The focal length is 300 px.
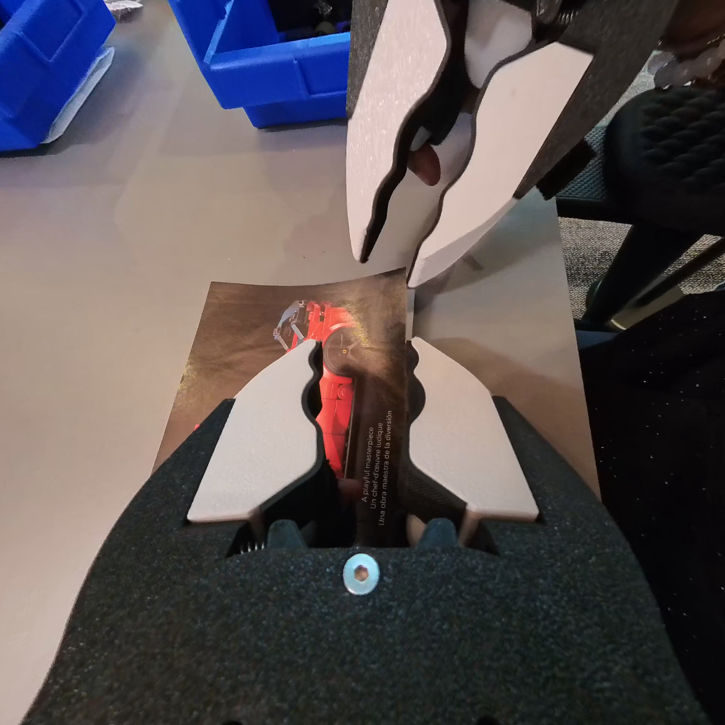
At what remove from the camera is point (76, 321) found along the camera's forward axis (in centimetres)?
20.1

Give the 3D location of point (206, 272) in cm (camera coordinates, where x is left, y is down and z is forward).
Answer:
(10.4, -6.0, 20.3)

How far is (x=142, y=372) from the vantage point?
0.18 metres

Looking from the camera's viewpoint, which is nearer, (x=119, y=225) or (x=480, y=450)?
(x=480, y=450)

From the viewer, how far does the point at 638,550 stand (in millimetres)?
157

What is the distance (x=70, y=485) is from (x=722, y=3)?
35.7cm

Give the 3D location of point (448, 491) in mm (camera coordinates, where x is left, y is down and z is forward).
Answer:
(-19, 28, 66)

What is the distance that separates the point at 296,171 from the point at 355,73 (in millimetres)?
126

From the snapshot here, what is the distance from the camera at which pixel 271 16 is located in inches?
10.70

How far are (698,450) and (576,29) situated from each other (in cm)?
19.9

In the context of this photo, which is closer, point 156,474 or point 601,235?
point 156,474

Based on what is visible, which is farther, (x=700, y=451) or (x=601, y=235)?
(x=601, y=235)

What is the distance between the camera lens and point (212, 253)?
0.21 meters

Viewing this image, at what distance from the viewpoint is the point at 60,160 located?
0.27 metres

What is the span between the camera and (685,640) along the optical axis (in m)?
0.14

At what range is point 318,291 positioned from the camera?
0.605 ft

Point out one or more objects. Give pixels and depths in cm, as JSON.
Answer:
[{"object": "booklet", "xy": [251, 333], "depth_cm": 18.0}, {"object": "black chair", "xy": [667, 137], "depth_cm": 21.5}, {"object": "grey table", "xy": [118, 235], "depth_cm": 22.5}]

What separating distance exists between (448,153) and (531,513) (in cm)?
23.4
